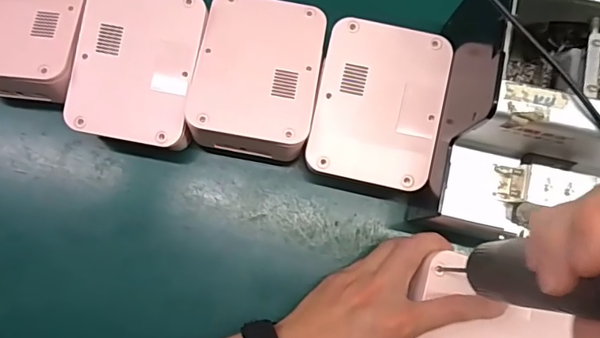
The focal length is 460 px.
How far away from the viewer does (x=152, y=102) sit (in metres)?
0.36

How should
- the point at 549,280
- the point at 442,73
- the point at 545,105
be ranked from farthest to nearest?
the point at 442,73, the point at 545,105, the point at 549,280

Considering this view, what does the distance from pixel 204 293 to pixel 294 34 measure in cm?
23.3

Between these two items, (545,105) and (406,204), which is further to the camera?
(406,204)

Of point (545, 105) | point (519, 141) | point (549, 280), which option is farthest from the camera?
point (519, 141)

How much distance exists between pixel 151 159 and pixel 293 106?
0.453ft

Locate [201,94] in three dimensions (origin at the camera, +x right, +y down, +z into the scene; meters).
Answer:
(-0.078, -0.059, 0.360)

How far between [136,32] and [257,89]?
11.0 centimetres

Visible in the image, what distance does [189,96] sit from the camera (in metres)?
0.36

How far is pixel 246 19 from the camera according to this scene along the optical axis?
0.38 metres

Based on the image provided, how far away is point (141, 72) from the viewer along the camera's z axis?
365 mm

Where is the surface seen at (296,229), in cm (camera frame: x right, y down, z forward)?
(-0.4, 5.2, 40.1)

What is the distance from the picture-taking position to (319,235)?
0.40 metres

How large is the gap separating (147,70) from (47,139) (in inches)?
4.80

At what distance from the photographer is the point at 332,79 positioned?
1.216 ft

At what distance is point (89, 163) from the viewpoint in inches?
15.74

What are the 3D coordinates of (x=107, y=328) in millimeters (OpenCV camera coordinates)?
(-164, 136, 385)

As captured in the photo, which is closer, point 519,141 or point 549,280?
point 549,280

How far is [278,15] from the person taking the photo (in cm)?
38.5

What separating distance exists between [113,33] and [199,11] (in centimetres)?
7.2

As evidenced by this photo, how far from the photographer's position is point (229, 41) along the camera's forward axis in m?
0.37

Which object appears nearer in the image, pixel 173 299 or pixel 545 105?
pixel 545 105

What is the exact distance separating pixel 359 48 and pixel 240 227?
18.0 cm
